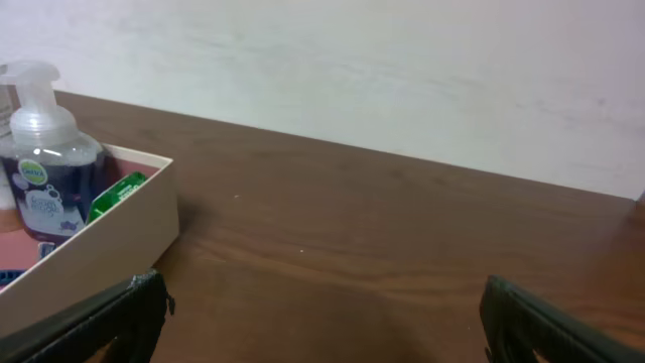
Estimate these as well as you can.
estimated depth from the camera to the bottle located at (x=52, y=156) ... 26.4 centimeters.
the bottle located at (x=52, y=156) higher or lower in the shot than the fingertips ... Higher.
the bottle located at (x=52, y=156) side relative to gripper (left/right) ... Left.
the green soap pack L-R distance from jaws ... Left by 15.7 centimeters.
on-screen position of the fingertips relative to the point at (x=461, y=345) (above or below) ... Above.
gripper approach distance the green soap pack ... 16.7 centimeters.
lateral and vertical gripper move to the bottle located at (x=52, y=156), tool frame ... Left by 21.8 centimeters, down by 2.1 centimeters.
